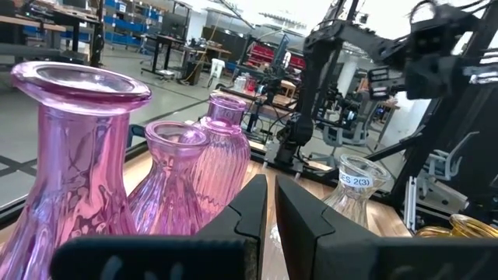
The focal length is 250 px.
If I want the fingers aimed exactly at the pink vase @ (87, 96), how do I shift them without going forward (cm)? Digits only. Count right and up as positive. [-5.2, 4.4]
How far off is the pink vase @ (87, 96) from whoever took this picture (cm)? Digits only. 6.4
